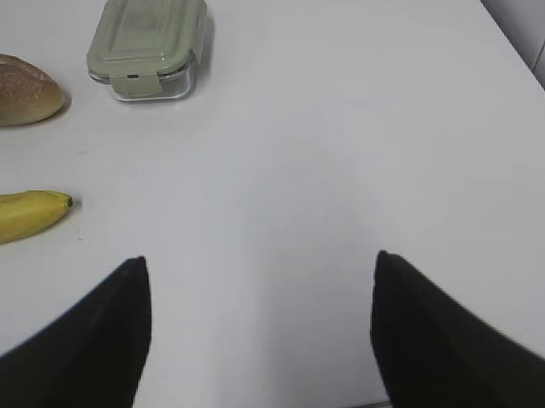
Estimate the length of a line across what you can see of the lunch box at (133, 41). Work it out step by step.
Real size ≈ 10.6 cm
Endpoints: (91, 41), (204, 41)
Apparent size = 204 − 91 = 113 px
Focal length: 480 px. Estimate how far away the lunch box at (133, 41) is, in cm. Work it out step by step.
Distance = focal length × real size / apparent size = 480 × 10.6 / 113 = 45.0 cm
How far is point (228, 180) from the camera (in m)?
0.416
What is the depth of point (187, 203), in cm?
40.6
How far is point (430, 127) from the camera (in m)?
0.426
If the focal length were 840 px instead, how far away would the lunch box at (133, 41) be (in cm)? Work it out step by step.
Distance = focal length × real size / apparent size = 840 × 10.6 / 113 = 78.8 cm
